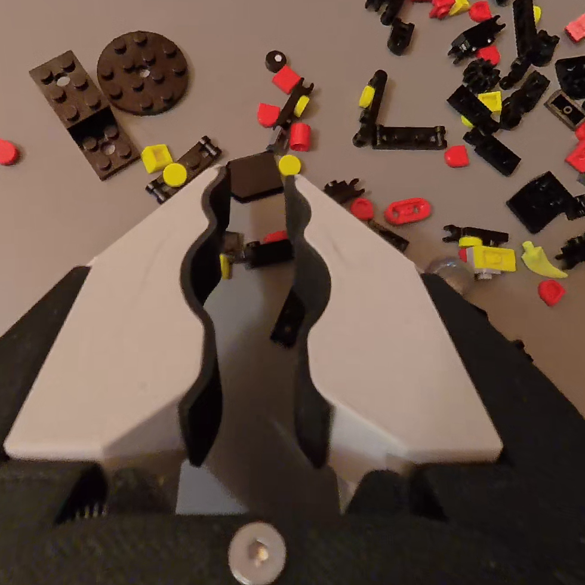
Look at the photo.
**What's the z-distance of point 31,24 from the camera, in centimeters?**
Estimated at 15.7 cm.

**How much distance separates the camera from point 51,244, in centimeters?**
Somewhere near 15.5 cm.

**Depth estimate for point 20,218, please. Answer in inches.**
Close to 6.0 in.

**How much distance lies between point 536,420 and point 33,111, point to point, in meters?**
roughly 0.171 m

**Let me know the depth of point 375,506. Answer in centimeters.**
It's about 6.2 cm away.

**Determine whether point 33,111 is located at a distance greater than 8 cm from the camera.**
yes

